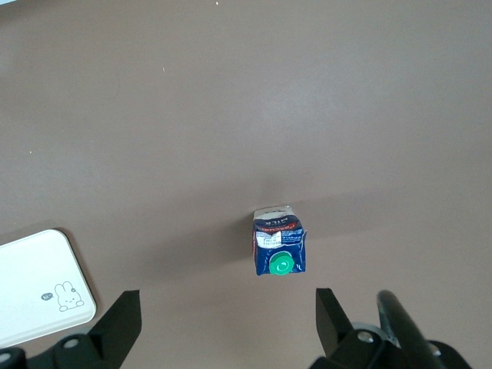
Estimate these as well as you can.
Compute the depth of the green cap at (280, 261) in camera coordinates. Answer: It's about 40.4 centimetres away.
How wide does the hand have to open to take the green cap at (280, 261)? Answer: Something like 3.4 centimetres.
